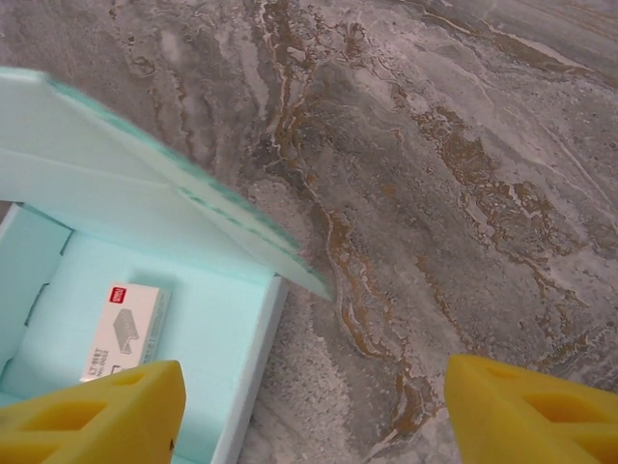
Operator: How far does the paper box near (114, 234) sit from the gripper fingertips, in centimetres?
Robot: The paper box near (114, 234) sits 16.6 cm from the gripper's fingertips.
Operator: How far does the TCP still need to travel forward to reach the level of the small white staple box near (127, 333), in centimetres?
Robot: Measured along the approach axis, the fingertips are short of the small white staple box near (127, 333) by 8.9 cm.
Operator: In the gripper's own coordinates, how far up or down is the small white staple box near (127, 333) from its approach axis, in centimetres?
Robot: The gripper's vertical error to the small white staple box near (127, 333), expressed in its own frame, is 6.3 cm down.
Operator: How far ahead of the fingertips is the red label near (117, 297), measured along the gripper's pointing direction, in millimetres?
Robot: Measured along the approach axis, the fingertips are short of the red label near (117, 297) by 103 mm.
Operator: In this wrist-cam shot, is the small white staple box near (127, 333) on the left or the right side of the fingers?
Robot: To center on the small white staple box near (127, 333), the arm must translate left.
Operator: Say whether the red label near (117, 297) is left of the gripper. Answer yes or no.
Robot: yes
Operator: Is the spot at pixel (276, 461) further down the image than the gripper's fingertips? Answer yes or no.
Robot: Yes.
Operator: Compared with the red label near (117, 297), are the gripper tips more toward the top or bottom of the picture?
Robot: The gripper tips are closer to the bottom edge than the red label near (117, 297).
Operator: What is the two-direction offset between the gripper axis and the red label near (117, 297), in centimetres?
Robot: In the gripper's own frame, pointing the fingers straight at the red label near (117, 297) calls for a shift of 10.7 cm left and 4.9 cm down.
